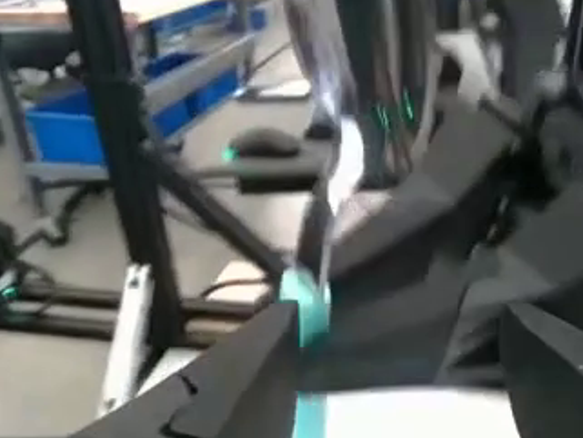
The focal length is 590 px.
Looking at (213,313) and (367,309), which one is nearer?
(367,309)

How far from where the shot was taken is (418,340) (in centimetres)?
11.5

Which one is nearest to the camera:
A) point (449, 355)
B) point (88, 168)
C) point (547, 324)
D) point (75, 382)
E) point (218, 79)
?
point (547, 324)

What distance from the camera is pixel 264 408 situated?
7.8 centimetres

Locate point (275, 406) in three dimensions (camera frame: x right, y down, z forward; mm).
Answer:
(-2, 26, 83)

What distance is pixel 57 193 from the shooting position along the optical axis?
2846mm

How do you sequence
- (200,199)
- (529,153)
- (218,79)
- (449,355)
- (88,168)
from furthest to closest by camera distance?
(218,79)
(88,168)
(200,199)
(529,153)
(449,355)

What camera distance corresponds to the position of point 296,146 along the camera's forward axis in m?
0.972

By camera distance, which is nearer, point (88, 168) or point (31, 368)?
point (31, 368)

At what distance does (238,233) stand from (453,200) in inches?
17.20

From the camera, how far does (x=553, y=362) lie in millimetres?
80

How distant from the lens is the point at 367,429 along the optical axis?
52.2cm

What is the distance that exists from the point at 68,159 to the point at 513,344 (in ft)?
8.445

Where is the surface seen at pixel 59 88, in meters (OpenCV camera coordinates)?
(-1.136, -0.645, 3.018)

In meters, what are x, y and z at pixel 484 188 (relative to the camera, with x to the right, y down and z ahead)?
(0.048, -0.008, 0.141)

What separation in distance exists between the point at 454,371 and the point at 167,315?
21.51 inches

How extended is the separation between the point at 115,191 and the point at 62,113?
2.028 m

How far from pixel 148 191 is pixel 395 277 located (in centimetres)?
46.6

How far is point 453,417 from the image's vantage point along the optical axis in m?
0.524

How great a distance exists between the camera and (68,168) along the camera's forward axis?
246.5 cm

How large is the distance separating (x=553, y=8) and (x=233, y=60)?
293.3cm

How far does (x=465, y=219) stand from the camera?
0.459 feet

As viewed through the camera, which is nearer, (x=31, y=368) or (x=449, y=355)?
(x=449, y=355)
